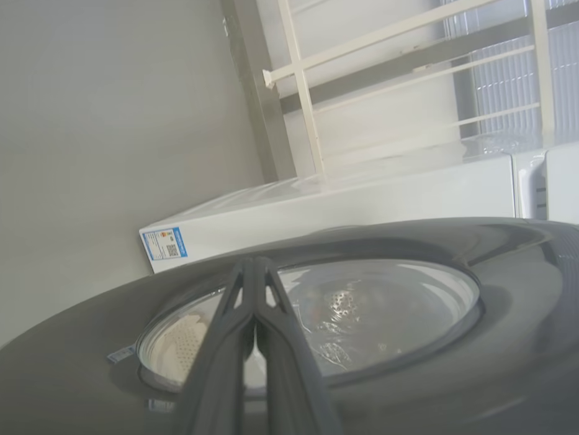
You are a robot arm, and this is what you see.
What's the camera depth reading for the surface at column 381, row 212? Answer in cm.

~43.6cm.

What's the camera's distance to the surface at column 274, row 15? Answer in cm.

~108.3cm.

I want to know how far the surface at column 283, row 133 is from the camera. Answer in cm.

~123.3cm.

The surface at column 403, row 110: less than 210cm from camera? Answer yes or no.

Yes.

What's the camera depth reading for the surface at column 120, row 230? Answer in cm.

~59.4cm.

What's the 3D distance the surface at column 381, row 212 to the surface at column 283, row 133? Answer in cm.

~87.7cm.

